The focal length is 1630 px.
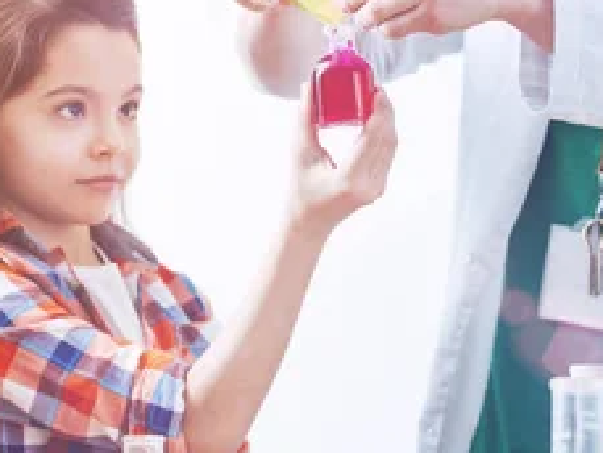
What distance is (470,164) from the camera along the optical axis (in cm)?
157

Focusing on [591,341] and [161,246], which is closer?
[591,341]

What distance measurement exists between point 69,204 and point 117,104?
122 millimetres

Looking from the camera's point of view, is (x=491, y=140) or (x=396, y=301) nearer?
(x=491, y=140)

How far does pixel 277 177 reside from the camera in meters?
2.08

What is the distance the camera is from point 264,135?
6.84ft

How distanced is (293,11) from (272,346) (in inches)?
15.1

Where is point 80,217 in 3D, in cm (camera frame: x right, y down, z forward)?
(-22, -1, 160)

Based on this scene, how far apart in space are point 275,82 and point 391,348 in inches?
20.7

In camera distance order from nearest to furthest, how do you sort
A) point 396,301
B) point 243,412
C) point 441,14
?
point 441,14
point 243,412
point 396,301

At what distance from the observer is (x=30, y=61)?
1.63 meters

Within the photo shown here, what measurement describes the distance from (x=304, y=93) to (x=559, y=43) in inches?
7.6

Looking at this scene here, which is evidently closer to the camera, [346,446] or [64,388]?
[64,388]

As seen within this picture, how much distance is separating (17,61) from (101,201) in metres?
0.16

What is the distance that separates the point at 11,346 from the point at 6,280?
66 millimetres

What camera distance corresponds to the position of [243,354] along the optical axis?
4.11 feet

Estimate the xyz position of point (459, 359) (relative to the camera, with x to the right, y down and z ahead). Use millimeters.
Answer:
(150, 126, 1545)

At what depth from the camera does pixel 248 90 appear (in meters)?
2.10

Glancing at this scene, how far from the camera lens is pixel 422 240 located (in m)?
1.98

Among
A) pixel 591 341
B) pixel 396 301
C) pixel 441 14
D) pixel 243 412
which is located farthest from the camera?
pixel 396 301

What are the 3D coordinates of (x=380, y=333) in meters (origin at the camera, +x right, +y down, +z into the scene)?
(0.10, 0.13, 1.99)

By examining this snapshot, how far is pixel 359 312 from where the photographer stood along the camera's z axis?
201 centimetres

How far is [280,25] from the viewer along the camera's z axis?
1513 millimetres
